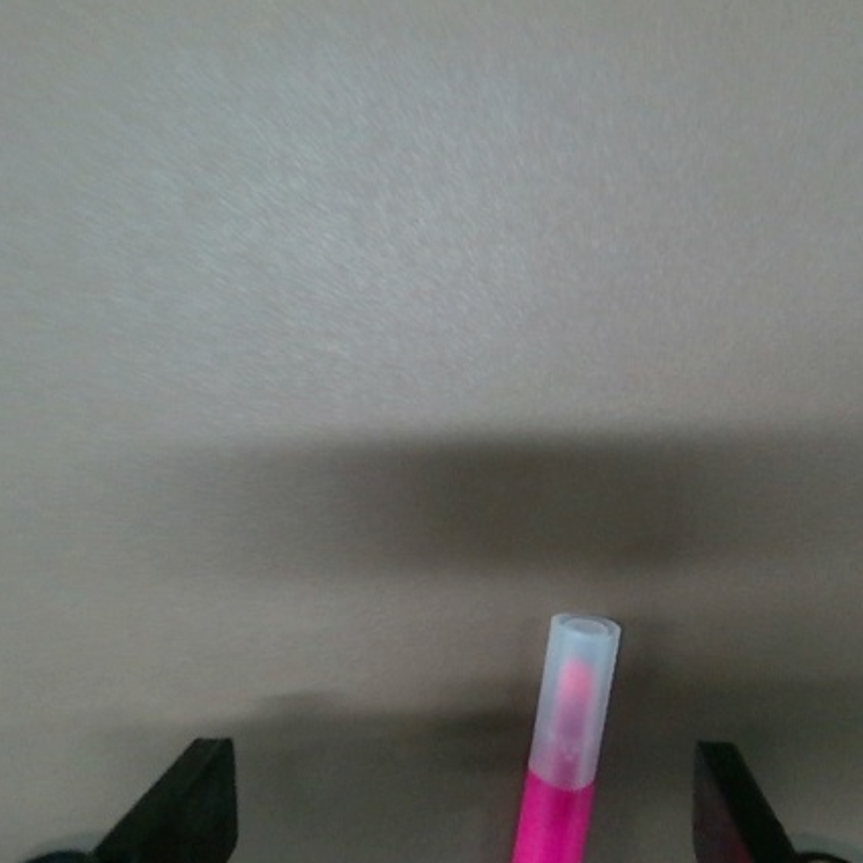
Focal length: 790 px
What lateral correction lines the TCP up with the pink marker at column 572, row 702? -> 22mm right to line up with the pink marker at column 572, row 702.
